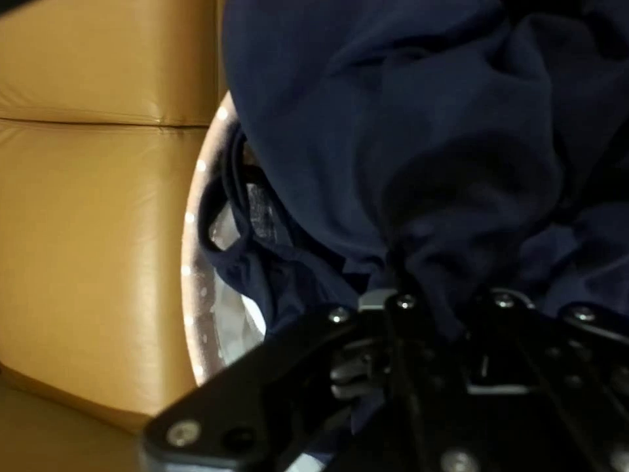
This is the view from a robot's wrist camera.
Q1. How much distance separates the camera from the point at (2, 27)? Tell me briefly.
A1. It's roughly 904 millimetres from the lens.

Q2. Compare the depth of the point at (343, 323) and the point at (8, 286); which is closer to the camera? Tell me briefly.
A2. Should be the point at (343, 323).

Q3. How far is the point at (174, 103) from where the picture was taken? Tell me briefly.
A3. That's 805 millimetres.

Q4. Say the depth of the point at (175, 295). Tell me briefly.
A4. Looks like 874 millimetres.

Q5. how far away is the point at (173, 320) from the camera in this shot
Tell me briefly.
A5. Depth: 887 millimetres.

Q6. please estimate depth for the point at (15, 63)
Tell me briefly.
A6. About 912 millimetres.

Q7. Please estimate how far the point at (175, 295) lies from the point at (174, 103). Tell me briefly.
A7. Roughly 330 millimetres in a straight line.

